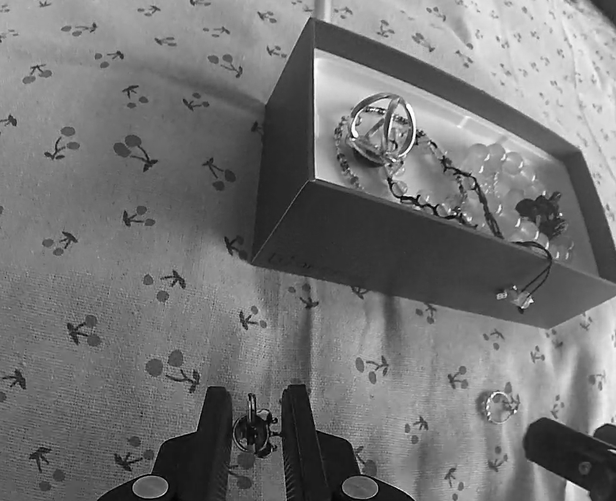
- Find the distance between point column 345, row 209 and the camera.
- The camera sees point column 345, row 209 at a depth of 14.3cm.
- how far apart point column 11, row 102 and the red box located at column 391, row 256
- Taking depth into account, point column 11, row 102 and the red box located at column 391, row 256 are 17.0cm apart.
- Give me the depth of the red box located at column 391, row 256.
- The distance from the camera to the red box located at column 391, row 256 comes out to 16.7cm.
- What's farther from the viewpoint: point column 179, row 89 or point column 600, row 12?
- In this photo, of point column 179, row 89 and point column 600, row 12, the more distant one is point column 600, row 12.
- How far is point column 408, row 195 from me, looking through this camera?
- Looking through the camera, point column 408, row 195 is about 17.7cm away.
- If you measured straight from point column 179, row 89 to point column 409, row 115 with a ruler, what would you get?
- The Euclidean distance from point column 179, row 89 to point column 409, row 115 measures 10.3cm.
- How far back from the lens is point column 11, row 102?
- The camera sees point column 11, row 102 at a depth of 15.5cm.
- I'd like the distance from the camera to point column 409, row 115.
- Point column 409, row 115 has a depth from the camera of 17.6cm.
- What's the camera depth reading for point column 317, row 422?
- The estimated depth of point column 317, row 422 from the camera is 15.3cm.
